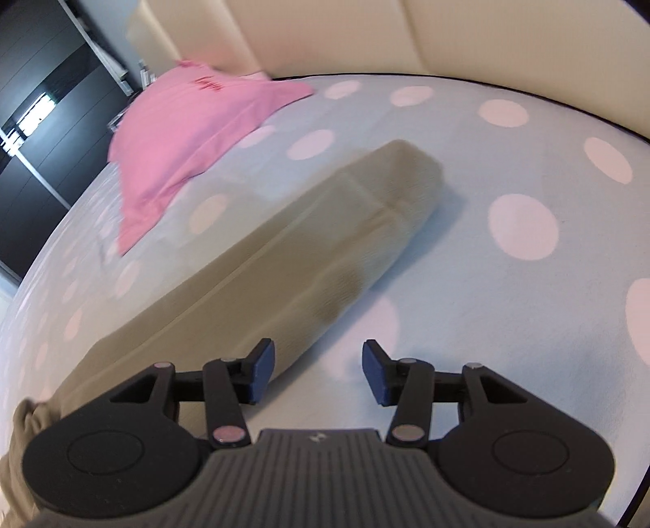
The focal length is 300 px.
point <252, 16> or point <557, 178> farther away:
point <252, 16>
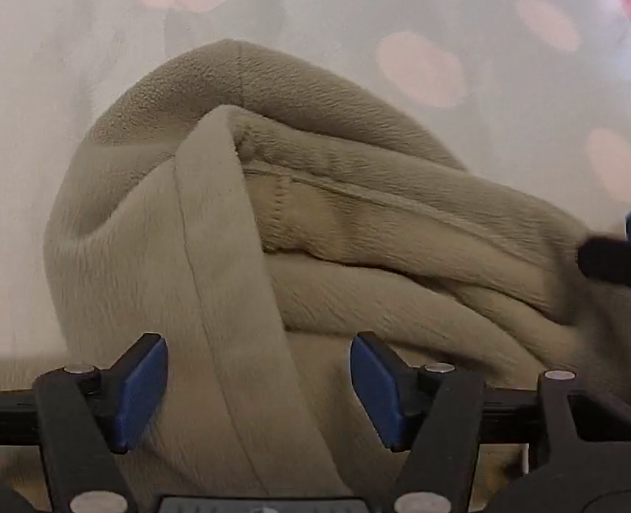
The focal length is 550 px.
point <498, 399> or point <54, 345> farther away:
point <54, 345>
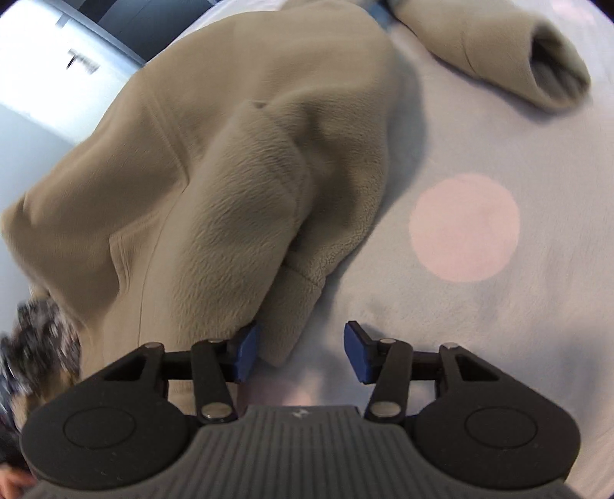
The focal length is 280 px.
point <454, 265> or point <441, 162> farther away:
point <441, 162>
